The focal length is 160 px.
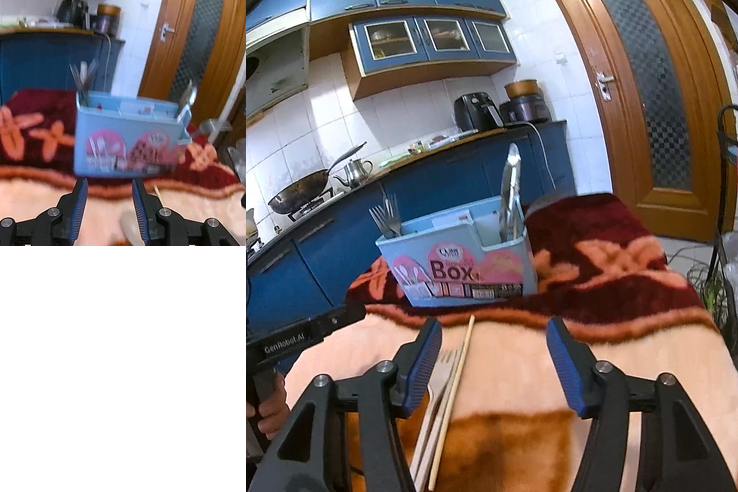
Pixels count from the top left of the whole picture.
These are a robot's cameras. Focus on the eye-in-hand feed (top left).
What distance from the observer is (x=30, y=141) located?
0.253 m

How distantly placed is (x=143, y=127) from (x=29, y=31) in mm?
643

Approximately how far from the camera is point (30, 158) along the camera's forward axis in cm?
22.6

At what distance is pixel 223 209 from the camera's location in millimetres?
220

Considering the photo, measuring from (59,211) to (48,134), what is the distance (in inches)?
9.55

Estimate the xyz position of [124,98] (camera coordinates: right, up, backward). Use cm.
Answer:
(0.3, 3.9, -24.7)

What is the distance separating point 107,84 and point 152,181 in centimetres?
144.8

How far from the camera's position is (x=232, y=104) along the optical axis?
123.6 centimetres

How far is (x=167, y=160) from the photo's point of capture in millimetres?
257

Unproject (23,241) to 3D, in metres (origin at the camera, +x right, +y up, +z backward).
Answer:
(-0.049, -0.057, -0.051)

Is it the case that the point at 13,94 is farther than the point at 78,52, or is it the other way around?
the point at 78,52

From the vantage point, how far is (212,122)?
248 millimetres

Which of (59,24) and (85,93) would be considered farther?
(59,24)

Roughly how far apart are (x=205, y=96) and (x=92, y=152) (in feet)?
4.798

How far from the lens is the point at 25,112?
32.6cm

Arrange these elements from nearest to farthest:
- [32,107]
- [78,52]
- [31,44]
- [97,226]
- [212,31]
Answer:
[97,226] → [32,107] → [31,44] → [78,52] → [212,31]

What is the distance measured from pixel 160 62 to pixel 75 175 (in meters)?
1.368

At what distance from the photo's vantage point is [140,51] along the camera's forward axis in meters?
1.472

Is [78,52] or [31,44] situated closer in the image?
[31,44]

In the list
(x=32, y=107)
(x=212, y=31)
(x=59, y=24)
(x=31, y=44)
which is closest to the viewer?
(x=32, y=107)

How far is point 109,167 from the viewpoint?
0.229 metres

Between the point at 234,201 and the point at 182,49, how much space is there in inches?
52.73

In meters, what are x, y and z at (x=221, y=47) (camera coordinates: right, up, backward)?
(0.898, 0.701, -1.139)
